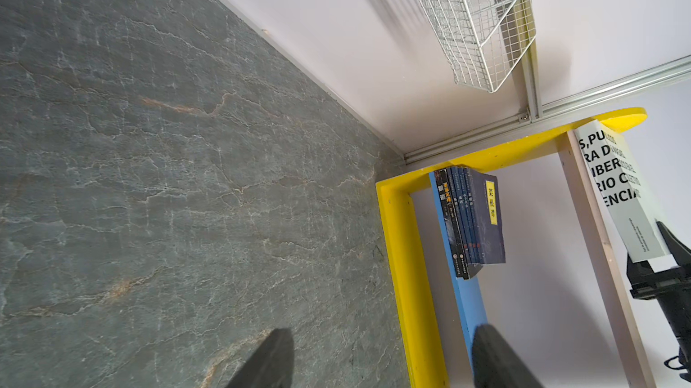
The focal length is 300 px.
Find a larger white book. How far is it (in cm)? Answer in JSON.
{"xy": [629, 198], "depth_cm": 49.4}
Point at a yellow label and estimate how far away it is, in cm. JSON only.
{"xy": [490, 185], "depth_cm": 68.6}
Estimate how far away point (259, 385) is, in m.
0.076
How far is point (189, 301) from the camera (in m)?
0.293
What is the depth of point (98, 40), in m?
0.281
